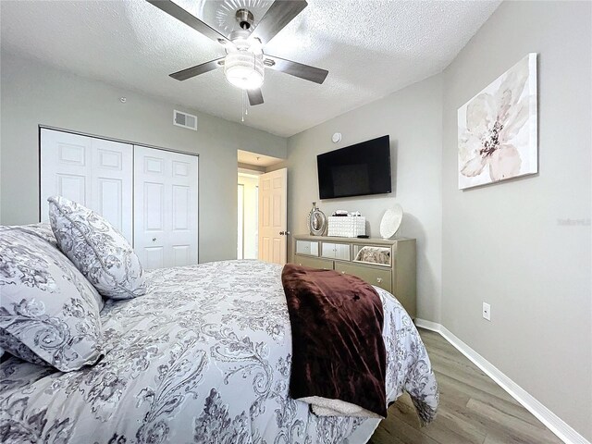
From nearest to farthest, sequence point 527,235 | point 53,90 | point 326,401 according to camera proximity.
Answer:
point 326,401 < point 527,235 < point 53,90

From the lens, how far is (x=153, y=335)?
2.57 ft

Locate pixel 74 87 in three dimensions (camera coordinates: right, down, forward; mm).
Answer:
(-2332, -1417, 2525)

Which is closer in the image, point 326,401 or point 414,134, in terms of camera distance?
point 326,401

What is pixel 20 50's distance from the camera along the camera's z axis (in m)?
2.17

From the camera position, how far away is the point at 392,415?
4.44ft

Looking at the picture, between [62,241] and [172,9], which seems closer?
[62,241]

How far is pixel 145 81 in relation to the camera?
2654 millimetres

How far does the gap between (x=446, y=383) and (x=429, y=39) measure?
2669 millimetres

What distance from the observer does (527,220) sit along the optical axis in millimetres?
1465

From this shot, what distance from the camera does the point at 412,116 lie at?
2727 mm

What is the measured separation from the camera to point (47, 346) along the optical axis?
620 mm

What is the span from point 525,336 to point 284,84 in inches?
117

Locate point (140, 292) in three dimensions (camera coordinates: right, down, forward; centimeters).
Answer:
(-79, 36, 122)

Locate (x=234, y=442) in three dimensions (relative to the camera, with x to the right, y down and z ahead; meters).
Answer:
(-0.18, 0.64, 0.70)

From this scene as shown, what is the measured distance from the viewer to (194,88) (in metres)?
2.76

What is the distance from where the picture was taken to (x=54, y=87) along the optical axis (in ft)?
7.95

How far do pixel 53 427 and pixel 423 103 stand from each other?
336 centimetres

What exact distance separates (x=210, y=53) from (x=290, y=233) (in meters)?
2.84

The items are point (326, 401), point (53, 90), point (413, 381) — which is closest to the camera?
point (326, 401)

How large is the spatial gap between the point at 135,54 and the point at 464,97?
299cm

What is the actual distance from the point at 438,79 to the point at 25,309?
335 cm

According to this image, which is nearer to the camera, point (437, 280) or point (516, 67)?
point (516, 67)
